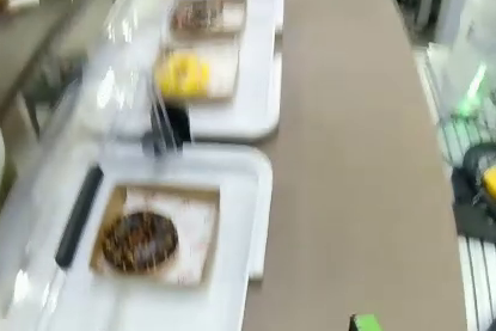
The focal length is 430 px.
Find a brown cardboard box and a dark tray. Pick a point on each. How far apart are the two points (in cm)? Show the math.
Brown cardboard box: pixel (190, 275), depth ≈ 50.5 cm
Dark tray: pixel (2, 46), depth ≈ 49.8 cm
Offset in the image plane ≈ 37.8 cm
Depth offset = 50.5 − 49.8 = 0.7 cm
Total distance = √(offset in the image plane² + depth offset²) = √(37.8² + 0.7²) = 37.8 cm
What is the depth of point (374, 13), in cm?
78.5
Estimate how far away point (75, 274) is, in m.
0.53
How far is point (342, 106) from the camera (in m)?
0.64
